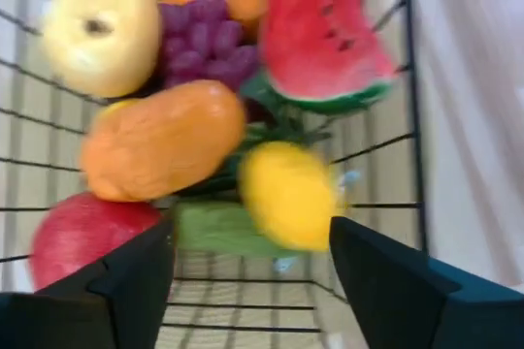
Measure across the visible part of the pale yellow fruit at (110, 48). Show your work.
Physical size ≈ 6.9 cm
Edge pixels: (44, 48), (159, 48)
Apparent size = 159 − 44 = 115 px
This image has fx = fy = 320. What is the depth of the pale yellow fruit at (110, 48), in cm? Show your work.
Distance from the camera = focal length × physical size ÷ apparent size = 320 × 6.9 ÷ 115 = 19.2 cm
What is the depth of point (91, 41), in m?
0.179
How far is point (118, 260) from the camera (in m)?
0.074
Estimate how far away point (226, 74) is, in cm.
20.1
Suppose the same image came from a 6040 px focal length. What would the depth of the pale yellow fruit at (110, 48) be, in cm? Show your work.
Distance from the camera = focal length × physical size ÷ apparent size = 6040 × 6.9 ÷ 115 = 362.4 cm
